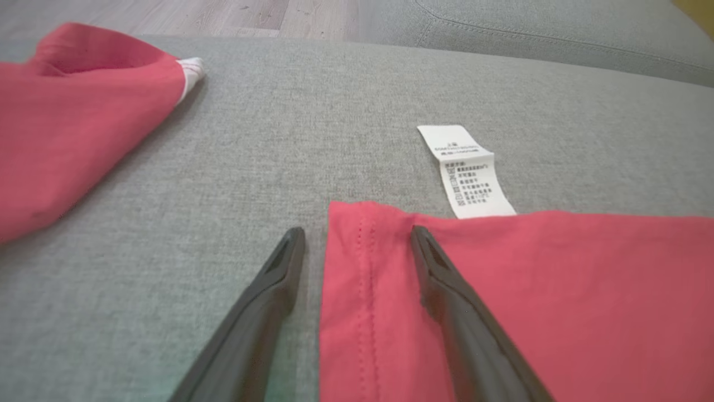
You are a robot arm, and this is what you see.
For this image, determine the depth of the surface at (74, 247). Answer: approximately 0.093 m
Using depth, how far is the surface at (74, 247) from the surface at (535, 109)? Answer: approximately 0.233 m
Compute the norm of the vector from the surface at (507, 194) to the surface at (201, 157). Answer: approximately 0.137 m
